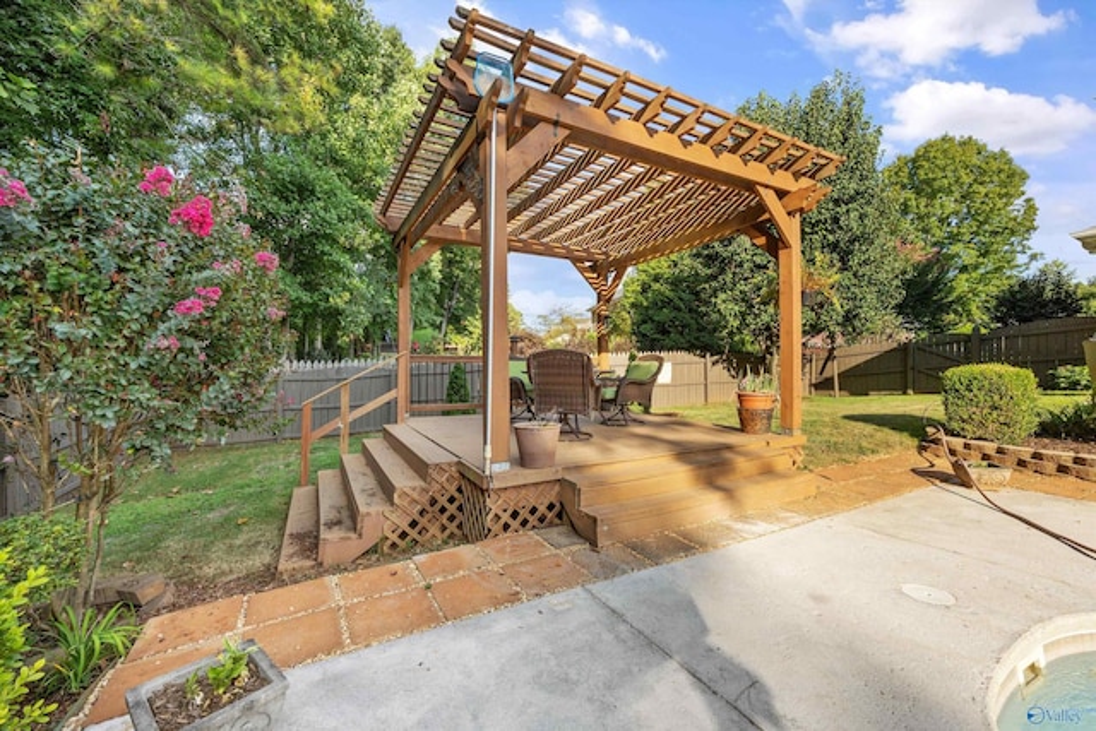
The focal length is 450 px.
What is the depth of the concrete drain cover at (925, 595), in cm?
235.0
